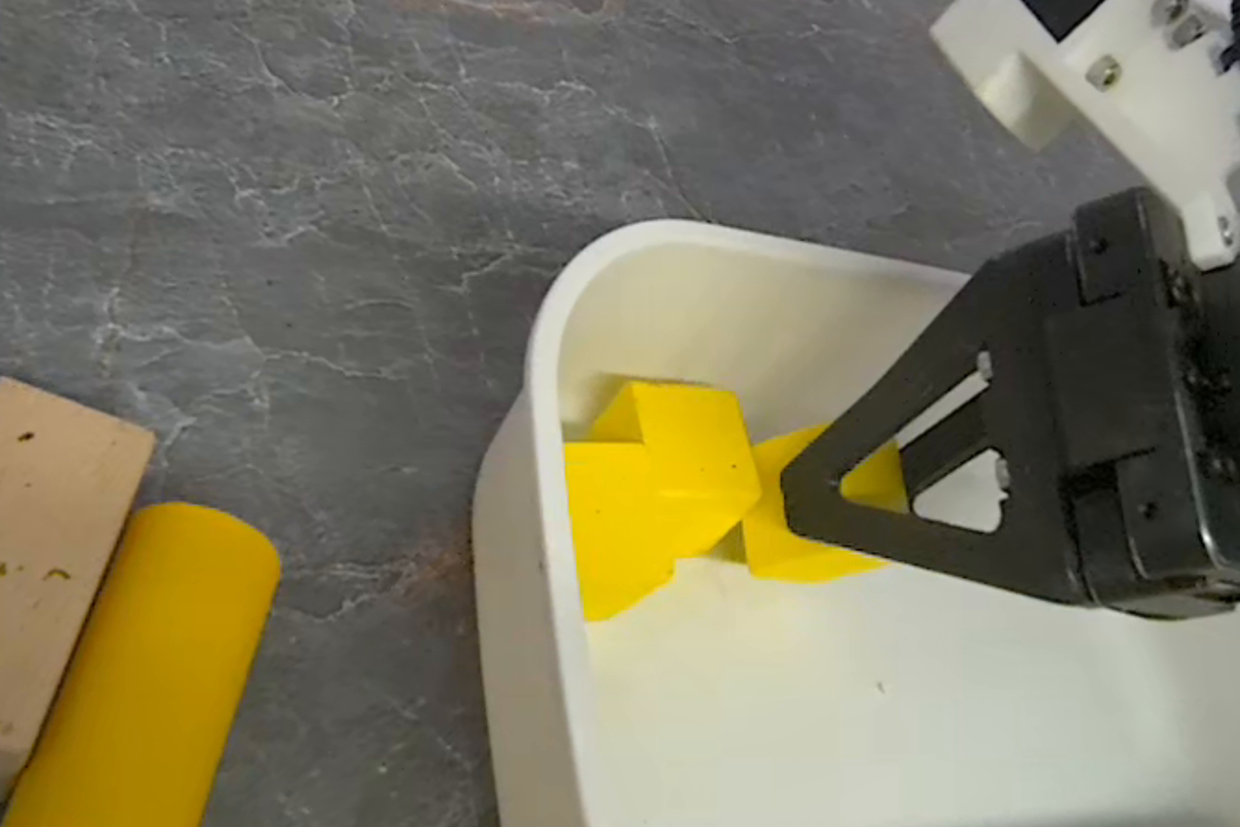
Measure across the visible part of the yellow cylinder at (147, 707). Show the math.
Physical size ≈ 2.9 cm
Edges: (65, 678), (228, 737)
Size in the image = √((228 − 65)² + (737 − 678)²) = 173 px
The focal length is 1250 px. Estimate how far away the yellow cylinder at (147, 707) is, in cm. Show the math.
Depth = focal length × physical size ÷ size in the image = 1250 × 2.9 ÷ 173 = 21.0 cm
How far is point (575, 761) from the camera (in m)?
0.208
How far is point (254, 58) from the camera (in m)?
0.329
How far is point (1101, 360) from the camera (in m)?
0.225
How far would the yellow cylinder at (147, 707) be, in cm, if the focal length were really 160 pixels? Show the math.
Depth = focal length × physical size ÷ size in the image = 160 × 2.9 ÷ 173 = 2.7 cm
